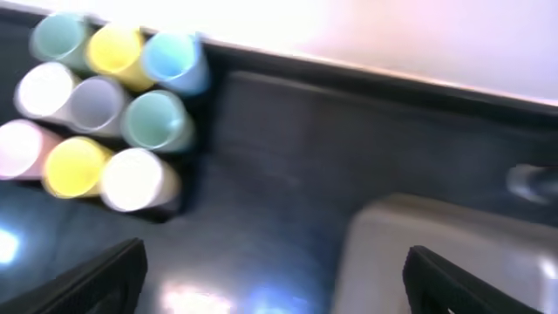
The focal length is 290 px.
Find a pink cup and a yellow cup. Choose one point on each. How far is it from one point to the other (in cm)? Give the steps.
Pink cup: pixel (28, 142), depth ≈ 37.0 cm
Yellow cup: pixel (78, 158), depth ≈ 35.8 cm
Difference across the image ≈ 7.7 cm
Depth difference = 37.0 - 35.8 = 1.2 cm
Total distance = √(difference across the image² + depth difference²) = √(7.7² + 1.2²) = 7.8 cm
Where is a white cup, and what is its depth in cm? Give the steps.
Location: (140, 180)
Edge pixels: (140, 148), (140, 208)
Size in pixels = 208 - 148 = 60 px
Real size ≈ 7.2 cm
Depth = focal length · real size / size in pixels = 290 · 7.2 / 60 = 34.8 cm
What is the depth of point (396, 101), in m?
0.416
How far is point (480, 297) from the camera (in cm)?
6.3
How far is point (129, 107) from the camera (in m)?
0.358
